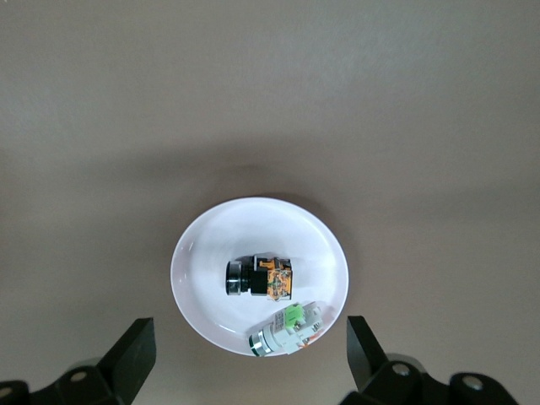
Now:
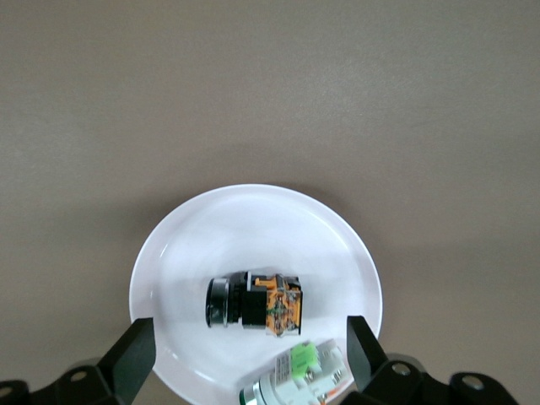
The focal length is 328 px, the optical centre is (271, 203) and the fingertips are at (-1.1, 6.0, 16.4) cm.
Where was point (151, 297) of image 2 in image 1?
[185, 274]
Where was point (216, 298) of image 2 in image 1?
[232, 275]
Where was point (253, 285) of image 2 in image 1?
[258, 267]
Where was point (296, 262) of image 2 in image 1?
[288, 248]
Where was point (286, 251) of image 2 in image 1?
[281, 241]
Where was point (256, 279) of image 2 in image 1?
[260, 262]
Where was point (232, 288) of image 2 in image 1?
[243, 269]
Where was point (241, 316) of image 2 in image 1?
[250, 287]
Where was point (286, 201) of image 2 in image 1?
[281, 207]
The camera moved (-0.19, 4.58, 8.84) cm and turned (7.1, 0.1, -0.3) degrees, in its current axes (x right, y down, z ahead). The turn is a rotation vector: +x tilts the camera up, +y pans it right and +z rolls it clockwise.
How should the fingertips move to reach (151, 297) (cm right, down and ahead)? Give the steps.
In image 1: (185, 274)
Lens distortion: small
With the camera's turn undone = (185, 274) rotated by (-7.1, -0.1, 0.3) degrees = (181, 318)
Shift in x = 181 - 151 = 30 px
Pixels from centre = 181 - 271 = -90 px
Depth = (focal length · move right - pixels from centre · move ahead) / shift = (328 · (-0.19) - (-90) · 8.84) / 30 = (-62.32 - (-795.6)) / 30 = 733.28 / 30 = 24.4 cm
Right of the camera ≈ -9.1 cm
Down from the camera ≈ 7.1 cm
From the fingertips = (right, down, depth) - fingertips = (-9.1, 7.1, 24.4) - (-1.1, 6.0, 16.4) = (-8.0, 1.1, 8.0) cm
Between the fingers? no
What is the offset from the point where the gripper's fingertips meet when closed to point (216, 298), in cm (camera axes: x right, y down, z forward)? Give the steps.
In image 1: (232, 275)
Lens distortion: small
With the camera's turn undone = (232, 275) rotated by (-7.1, -0.1, 0.3) degrees = (230, 319)
Shift in y = 319 - 298 = 21 px
Pixels from centre = 319 - 203 = 116 px
Depth = (focal length · move down - pixels from centre · move ahead) / shift = (328 · 4.58 - 116 · 8.84) / 21 = (1502.24 - 1025.44) / 21 = 476.8 / 21 = 22.7 cm
Right of the camera = (x - centre x) · depth / focal length = (216 - 271) · 22.7 / 328 = -3.8 cm
Down from the camera = (y - centre y) · depth / focal length = (298 - 203) · 22.7 / 328 = 6.6 cm
From the fingertips = (right, down, depth) - fingertips = (-3.8, 6.6, 22.7) - (-1.1, 6.0, 16.4) = (-2.7, 0.6, 6.3) cm
Between the fingers? no
